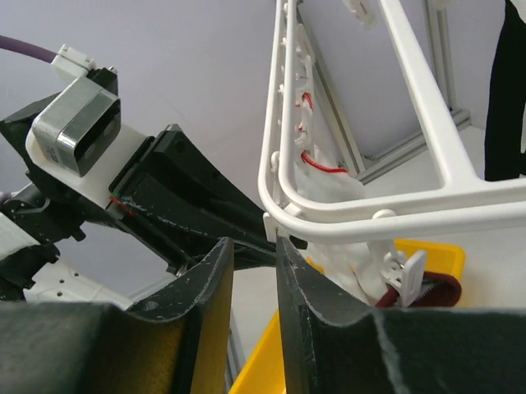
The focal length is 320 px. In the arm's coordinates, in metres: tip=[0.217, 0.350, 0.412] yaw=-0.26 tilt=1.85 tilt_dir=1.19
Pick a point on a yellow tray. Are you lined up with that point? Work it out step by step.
Yellow tray: at (261, 377)
Going straight down, the gripper lands: below the picture
Offset right in the picture ≈ -0.146 m
Offset up in the picture ≈ 0.151 m
Picture right, in the arm's axes = (cos(yaw), sin(yaw)) = (cos(-0.26), sin(-0.26)) = (0.966, -0.257)
Picture up, in the arm's axes = (-sin(yaw), cos(yaw)) = (0.257, 0.966)
Move = offset right × picture right + offset up × picture up = -0.146 × (0.966, -0.257) + 0.151 × (0.257, 0.966) = (-0.102, 0.183) m
Target = tip + move = (0.217, 0.350) + (-0.102, 0.183) = (0.115, 0.533) m
Length of the move = √((-0.102)² + 0.183²) = 0.210 m
Lined up (within 0.02 m)? 0.210 ≥ 0.02, so no
